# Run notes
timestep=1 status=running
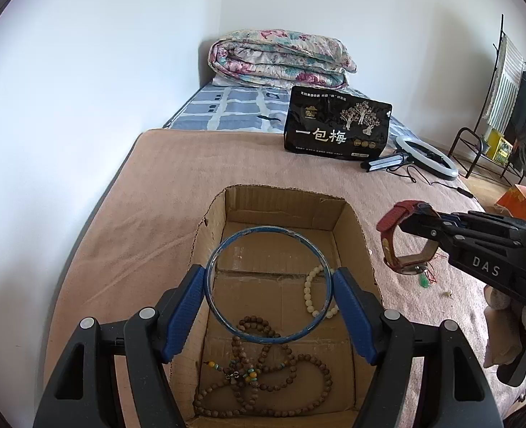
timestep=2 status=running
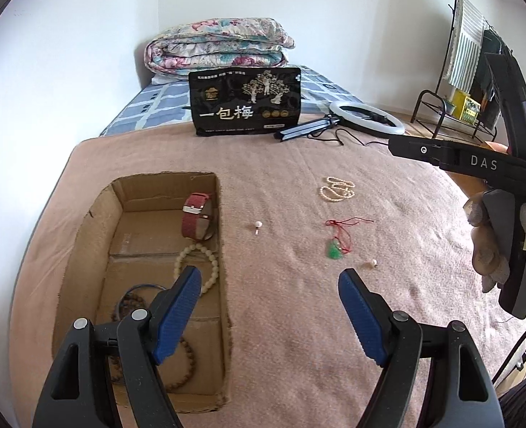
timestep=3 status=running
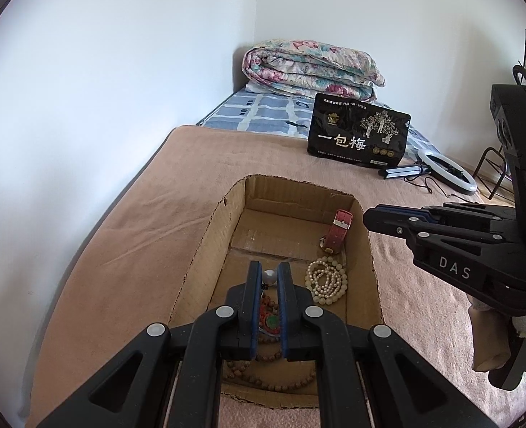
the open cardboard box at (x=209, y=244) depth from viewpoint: 23.1 cm
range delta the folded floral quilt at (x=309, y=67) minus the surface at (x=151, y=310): 71.0 cm
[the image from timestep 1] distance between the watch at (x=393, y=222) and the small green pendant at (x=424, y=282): 17.4 cm
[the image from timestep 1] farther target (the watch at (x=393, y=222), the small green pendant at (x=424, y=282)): the small green pendant
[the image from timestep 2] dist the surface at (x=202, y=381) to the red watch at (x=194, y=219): 16.8 cm
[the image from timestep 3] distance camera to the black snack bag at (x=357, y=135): 45.1 cm
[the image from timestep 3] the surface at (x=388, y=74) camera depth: 119.5 cm
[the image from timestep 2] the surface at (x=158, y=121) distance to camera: 55.0 cm
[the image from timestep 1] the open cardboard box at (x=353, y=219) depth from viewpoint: 25.6 cm
